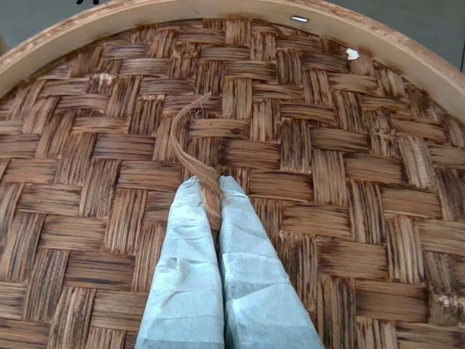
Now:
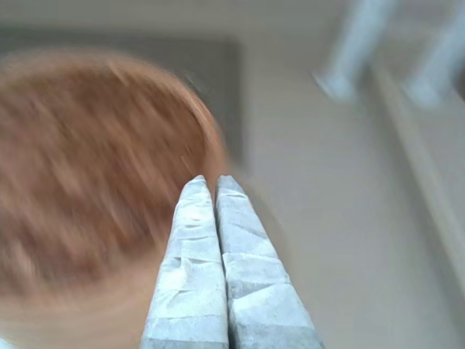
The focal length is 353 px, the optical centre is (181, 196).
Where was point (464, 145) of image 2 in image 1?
out of view
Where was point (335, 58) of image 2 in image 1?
out of view
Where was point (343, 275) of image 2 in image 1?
out of view
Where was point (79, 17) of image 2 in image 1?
out of view
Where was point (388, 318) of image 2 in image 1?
out of view
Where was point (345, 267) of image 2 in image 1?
out of view
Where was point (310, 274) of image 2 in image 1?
out of view
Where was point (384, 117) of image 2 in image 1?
out of view
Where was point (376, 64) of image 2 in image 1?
out of view
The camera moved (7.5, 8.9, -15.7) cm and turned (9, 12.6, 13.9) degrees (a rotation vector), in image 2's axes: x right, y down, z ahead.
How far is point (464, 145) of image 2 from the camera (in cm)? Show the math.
Match in image 1: out of view, so can't triangulate
Depth by eye ~ 52.6 cm
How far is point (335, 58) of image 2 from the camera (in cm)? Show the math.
Match in image 1: out of view, so can't triangulate
Depth by eye ~ 56.3 cm
